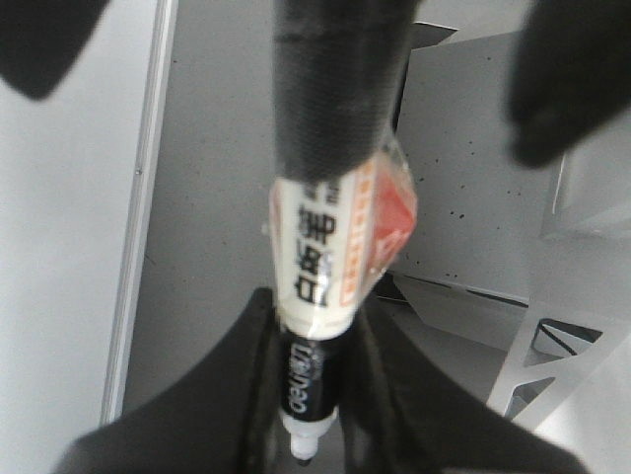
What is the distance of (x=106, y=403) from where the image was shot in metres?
0.365

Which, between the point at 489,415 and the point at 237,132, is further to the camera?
the point at 237,132

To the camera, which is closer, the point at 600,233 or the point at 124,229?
the point at 124,229

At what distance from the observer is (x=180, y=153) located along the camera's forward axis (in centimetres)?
101.6

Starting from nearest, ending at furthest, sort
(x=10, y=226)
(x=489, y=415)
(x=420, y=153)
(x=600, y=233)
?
(x=489, y=415)
(x=10, y=226)
(x=600, y=233)
(x=420, y=153)

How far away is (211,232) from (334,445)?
0.909m

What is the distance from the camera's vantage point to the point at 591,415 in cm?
27.7

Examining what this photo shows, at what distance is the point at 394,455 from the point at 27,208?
10.90 inches

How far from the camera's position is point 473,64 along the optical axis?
68.6cm

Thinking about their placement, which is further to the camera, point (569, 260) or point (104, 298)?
point (569, 260)

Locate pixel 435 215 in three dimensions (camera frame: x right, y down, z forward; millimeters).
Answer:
(172, 1, 700)

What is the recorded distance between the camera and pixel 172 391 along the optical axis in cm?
7.2

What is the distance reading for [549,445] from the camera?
62 mm

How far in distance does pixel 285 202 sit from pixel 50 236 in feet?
0.862

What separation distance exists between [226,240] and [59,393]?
708 mm

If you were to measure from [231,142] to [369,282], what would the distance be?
958 mm

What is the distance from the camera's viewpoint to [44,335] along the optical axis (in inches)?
12.03

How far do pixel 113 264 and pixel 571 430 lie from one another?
30.7 cm

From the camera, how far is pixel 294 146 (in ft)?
0.243

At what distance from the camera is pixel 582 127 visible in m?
0.062

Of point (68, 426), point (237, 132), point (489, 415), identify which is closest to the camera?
point (489, 415)

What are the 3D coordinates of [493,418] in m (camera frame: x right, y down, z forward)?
(0.025, 0.028, 0.068)

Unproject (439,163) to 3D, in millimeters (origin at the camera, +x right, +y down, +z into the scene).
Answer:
(182, -77, 719)
